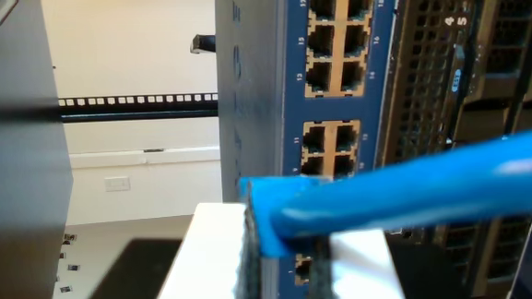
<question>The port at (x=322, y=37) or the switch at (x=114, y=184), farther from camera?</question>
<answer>switch</answer>
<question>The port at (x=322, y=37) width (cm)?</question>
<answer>1.0</answer>
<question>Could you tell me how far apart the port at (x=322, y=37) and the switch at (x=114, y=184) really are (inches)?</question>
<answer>122.9</answer>
